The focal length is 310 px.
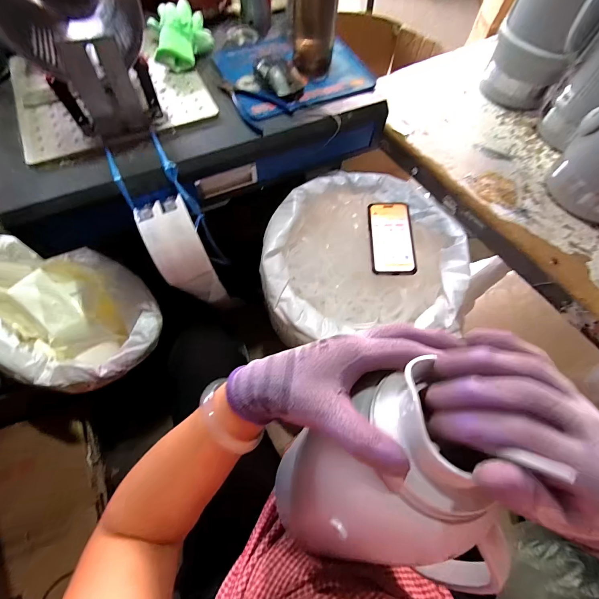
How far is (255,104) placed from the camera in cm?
53.6

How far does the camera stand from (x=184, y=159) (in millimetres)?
492

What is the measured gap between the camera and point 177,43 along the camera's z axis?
0.539 m

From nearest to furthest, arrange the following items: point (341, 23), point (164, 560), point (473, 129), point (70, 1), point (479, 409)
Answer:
1. point (479, 409)
2. point (164, 560)
3. point (70, 1)
4. point (473, 129)
5. point (341, 23)

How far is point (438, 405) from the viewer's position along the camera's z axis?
0.657 ft

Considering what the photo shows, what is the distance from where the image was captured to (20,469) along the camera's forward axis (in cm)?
74.4

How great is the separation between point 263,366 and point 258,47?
2.196ft

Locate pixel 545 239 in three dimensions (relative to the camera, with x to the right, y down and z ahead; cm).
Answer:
(41.4, -10.1, 52.9)

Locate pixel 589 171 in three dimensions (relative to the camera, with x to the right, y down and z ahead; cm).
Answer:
(47.2, -20.9, 51.1)

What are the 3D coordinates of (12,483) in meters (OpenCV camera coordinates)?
(-0.665, 0.428, 0.728)

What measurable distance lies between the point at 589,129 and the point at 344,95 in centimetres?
39.5

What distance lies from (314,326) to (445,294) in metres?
0.242

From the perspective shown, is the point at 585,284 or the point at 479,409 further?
the point at 585,284

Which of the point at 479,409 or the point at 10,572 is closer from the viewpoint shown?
the point at 479,409

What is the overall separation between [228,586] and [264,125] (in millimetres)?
661

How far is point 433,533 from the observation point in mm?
204

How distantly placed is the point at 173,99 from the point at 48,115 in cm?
19.2

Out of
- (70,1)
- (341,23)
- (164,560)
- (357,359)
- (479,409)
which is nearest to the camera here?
(479,409)

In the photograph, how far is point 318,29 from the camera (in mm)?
527

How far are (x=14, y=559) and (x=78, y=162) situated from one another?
840 millimetres

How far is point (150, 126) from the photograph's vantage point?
0.486m

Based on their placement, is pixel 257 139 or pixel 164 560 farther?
pixel 257 139

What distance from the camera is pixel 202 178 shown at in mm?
520
